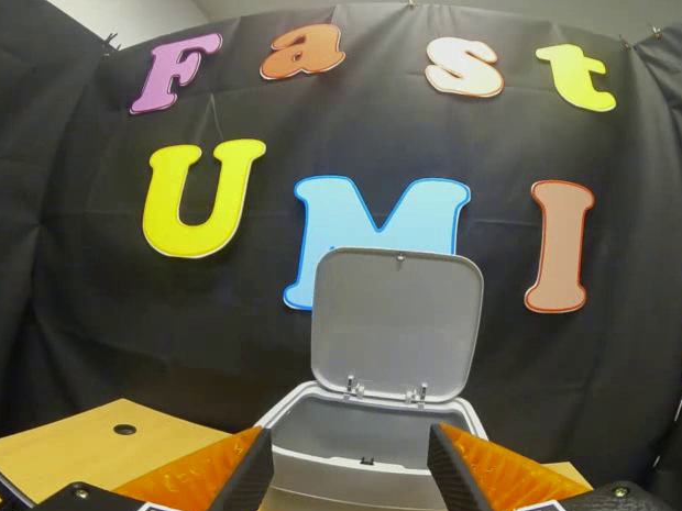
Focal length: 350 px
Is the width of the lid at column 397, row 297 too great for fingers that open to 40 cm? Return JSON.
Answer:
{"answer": false}
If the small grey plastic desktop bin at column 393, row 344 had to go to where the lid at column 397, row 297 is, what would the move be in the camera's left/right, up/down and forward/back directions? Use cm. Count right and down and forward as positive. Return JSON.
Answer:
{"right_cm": 0.3, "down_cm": -6.4, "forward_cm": -1.0}
